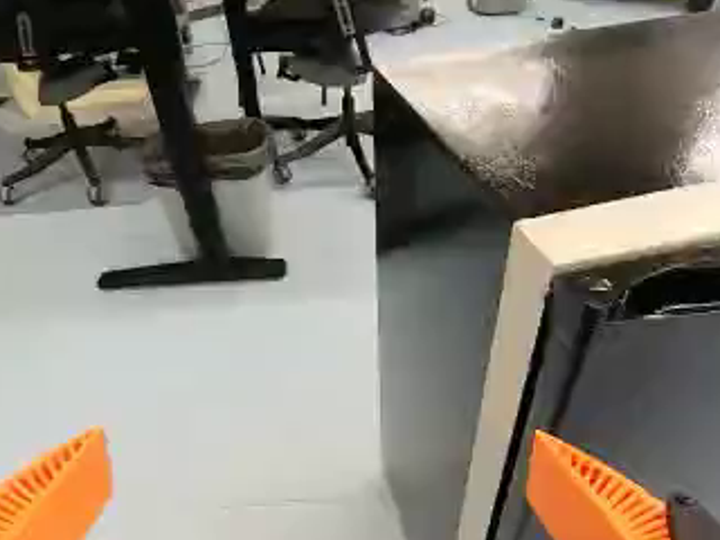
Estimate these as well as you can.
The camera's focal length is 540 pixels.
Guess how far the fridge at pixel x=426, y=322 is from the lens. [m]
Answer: 0.582
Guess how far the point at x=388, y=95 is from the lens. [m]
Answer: 0.573
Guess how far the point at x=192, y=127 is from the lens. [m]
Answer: 1.255
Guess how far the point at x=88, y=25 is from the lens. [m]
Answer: 1.652
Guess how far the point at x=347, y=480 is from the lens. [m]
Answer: 1.058
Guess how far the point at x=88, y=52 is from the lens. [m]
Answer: 1.749
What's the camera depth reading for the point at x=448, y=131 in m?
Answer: 0.461
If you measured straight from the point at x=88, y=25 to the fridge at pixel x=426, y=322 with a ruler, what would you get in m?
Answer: 1.608
